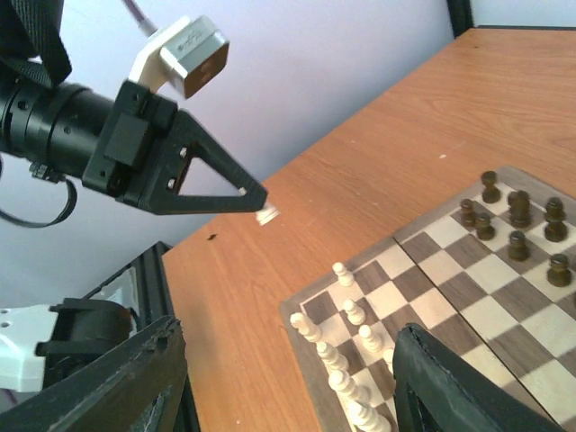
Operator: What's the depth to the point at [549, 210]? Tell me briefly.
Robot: Relative to the camera, the point at [549, 210] sits at a depth of 274 mm.
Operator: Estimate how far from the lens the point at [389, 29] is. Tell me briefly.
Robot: From the lens, the point at [389, 29] is about 656 mm away.
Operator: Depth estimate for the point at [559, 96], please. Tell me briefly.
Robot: The point at [559, 96] appears at a camera distance of 431 mm.
